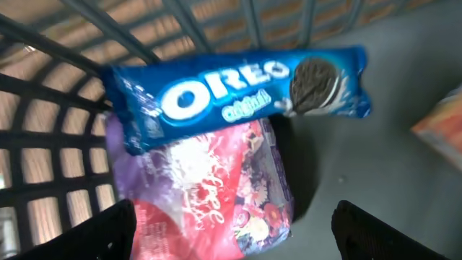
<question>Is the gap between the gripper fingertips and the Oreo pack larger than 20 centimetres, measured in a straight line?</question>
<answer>Nope.</answer>
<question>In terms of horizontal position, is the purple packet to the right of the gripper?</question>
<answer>Nope.</answer>
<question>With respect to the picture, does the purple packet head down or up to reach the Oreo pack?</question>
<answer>up</answer>
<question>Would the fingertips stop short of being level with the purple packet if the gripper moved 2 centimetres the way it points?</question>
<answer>Yep.</answer>
